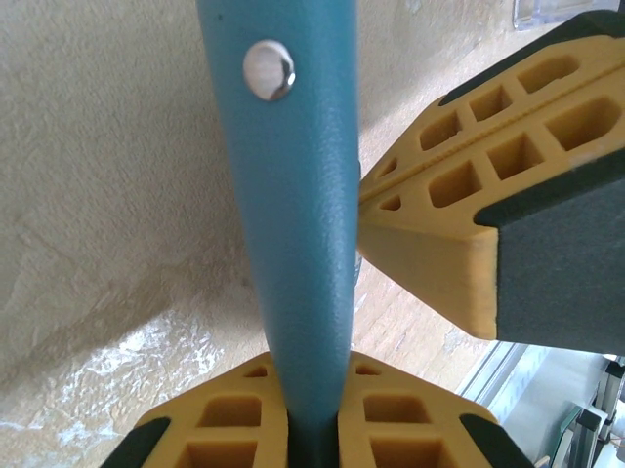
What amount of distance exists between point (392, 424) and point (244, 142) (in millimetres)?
50

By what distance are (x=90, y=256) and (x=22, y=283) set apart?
1.4cm

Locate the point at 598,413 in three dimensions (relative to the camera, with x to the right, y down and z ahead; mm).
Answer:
(501, 316, 652)

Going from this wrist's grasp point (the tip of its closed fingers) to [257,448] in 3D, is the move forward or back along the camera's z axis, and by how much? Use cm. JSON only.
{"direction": "back", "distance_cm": 3.7}

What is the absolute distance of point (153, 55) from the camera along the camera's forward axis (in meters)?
0.086

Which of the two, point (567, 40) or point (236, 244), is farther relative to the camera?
point (236, 244)

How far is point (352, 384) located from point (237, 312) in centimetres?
5.7

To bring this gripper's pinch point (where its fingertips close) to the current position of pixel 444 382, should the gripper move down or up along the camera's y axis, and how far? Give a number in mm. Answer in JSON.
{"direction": "down", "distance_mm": 65}

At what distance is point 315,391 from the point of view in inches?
2.35

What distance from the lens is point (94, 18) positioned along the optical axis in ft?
0.254

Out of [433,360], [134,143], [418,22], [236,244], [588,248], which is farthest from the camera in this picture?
[433,360]

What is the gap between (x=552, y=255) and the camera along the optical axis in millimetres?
66

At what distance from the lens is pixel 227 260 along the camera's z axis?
114mm

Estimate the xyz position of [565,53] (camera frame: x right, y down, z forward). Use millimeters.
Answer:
(54, -37, 78)

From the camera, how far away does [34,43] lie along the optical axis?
7.3 cm

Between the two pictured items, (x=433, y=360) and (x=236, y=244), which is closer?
(x=236, y=244)

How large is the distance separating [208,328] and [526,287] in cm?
8.7

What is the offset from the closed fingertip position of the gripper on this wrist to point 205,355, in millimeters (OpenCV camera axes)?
(-33, 5, 25)

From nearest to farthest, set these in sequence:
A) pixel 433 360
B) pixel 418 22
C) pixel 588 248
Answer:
1. pixel 588 248
2. pixel 418 22
3. pixel 433 360

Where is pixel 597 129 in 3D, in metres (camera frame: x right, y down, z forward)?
(0.053, -0.019, 0.069)

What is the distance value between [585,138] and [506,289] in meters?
0.032

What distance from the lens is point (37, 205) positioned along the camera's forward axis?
0.263ft

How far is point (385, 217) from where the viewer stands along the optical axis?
8.4 centimetres

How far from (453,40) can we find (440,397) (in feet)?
0.466

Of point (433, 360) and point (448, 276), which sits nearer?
point (448, 276)

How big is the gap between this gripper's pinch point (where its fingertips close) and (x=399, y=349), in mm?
115

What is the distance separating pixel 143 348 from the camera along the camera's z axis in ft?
0.343
